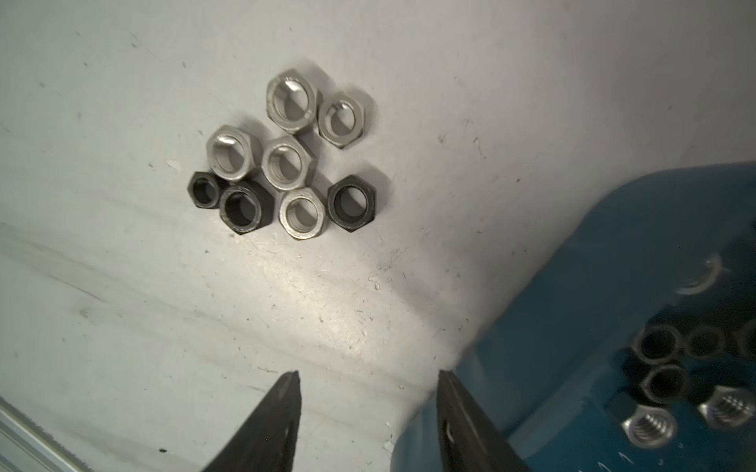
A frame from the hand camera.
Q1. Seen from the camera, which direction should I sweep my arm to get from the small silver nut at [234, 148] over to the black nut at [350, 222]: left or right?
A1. right

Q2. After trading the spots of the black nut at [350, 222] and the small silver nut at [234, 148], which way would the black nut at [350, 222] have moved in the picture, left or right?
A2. left

